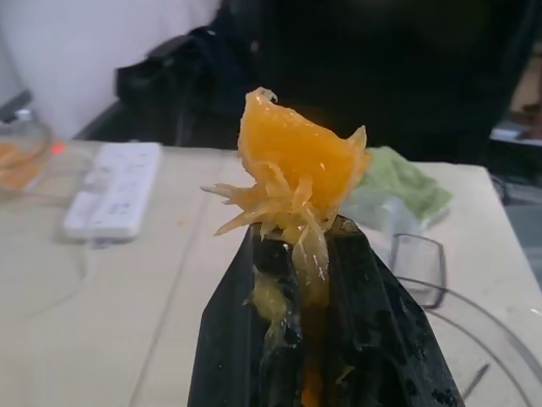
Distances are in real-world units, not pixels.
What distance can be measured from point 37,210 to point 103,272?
144mm

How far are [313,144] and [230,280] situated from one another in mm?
30

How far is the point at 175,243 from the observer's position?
1.537 ft

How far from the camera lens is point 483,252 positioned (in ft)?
1.53

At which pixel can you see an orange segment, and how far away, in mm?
(294,162), 78 mm

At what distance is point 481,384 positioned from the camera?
351mm

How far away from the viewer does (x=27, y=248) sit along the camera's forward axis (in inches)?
17.90

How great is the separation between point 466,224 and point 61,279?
0.47 m

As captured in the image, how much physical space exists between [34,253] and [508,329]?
0.49m

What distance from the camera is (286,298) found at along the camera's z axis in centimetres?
6.7

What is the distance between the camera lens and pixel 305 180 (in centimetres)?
7.8

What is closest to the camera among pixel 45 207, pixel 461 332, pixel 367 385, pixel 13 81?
pixel 367 385

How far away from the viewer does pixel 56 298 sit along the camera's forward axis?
407mm

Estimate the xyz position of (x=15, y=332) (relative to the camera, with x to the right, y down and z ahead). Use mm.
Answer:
(-241, 122, 377)

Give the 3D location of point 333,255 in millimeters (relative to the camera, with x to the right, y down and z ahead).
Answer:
(11, 10, 76)

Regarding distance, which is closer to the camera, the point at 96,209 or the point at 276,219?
the point at 276,219

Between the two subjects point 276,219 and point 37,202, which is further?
point 37,202

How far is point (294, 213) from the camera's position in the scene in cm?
7.6
